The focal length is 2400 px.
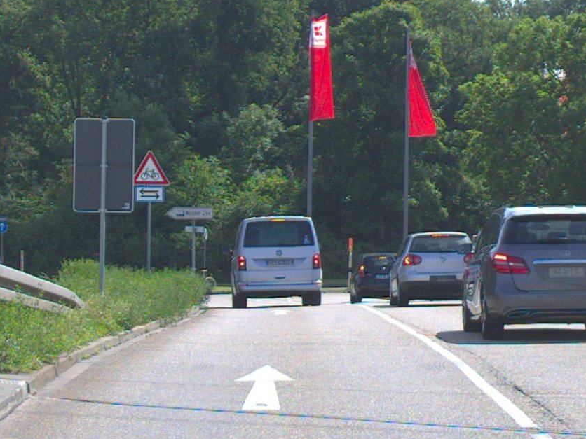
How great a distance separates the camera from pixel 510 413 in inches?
675

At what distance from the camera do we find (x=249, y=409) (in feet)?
56.6

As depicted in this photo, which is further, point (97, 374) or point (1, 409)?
point (97, 374)

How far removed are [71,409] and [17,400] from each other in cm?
62

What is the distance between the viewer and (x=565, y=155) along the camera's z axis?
7273 cm

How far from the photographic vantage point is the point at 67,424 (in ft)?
52.6

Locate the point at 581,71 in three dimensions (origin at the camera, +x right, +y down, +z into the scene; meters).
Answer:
(8.38, -4.26, 69.66)

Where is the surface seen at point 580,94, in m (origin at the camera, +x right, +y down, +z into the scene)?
(8.28, -3.58, 69.11)

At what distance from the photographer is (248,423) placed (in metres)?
16.3

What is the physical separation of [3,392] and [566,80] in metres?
53.7

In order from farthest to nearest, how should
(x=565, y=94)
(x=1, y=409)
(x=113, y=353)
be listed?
(x=565, y=94) → (x=113, y=353) → (x=1, y=409)

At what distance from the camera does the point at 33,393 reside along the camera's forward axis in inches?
687

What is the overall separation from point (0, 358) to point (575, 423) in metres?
4.73

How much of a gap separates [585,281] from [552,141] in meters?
46.5

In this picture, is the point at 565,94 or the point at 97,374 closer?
the point at 97,374

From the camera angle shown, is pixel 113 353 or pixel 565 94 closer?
pixel 113 353

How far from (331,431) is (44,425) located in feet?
6.42

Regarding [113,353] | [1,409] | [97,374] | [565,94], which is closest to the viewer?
[1,409]

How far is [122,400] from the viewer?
1808 centimetres

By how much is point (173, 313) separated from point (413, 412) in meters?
16.3

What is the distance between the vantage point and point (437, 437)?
15439 millimetres

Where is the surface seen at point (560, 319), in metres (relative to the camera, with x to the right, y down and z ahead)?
(2.89, 1.07, 25.93)

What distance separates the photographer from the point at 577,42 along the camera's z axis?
69520 mm
